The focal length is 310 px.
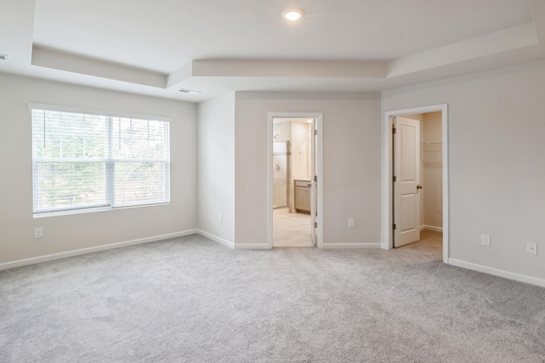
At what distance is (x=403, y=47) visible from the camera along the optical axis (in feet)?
11.4

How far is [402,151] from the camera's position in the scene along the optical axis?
4964 mm

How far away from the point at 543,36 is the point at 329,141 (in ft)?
8.64

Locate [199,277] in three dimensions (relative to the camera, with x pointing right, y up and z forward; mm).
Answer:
(-864, -1143, 3670)

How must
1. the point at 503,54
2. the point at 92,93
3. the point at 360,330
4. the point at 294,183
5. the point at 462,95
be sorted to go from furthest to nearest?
the point at 294,183
the point at 92,93
the point at 462,95
the point at 503,54
the point at 360,330

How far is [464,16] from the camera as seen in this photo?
109 inches

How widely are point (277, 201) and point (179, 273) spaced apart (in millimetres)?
5460

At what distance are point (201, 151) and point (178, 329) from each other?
3.80 metres

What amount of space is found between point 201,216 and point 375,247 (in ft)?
10.4

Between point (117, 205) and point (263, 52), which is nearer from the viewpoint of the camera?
point (263, 52)

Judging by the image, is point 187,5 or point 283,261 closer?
point 187,5

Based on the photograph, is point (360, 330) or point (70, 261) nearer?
point (360, 330)

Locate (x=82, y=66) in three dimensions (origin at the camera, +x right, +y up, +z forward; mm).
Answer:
(-2387, 1440, 3996)

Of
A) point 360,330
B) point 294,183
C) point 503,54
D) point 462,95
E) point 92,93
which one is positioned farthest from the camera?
point 294,183

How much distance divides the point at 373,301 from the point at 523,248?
1935 mm

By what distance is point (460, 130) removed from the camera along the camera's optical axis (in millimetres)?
3912

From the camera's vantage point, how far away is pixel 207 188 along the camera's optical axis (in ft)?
18.6

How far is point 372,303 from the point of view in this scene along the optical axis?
2.90 m

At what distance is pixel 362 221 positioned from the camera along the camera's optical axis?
4.81m

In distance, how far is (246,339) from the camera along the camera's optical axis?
7.62ft

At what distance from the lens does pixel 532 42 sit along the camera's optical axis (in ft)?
9.38

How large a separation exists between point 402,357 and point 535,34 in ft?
9.92

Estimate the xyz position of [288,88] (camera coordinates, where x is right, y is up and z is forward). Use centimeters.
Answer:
(23, 134, 455)
